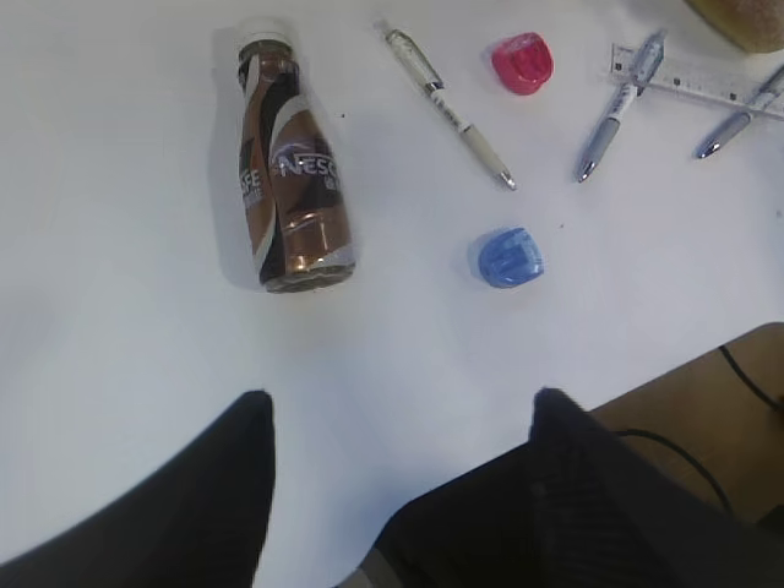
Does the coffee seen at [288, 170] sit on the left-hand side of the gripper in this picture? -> yes
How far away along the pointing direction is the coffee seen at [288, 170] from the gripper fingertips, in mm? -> 231 millimeters
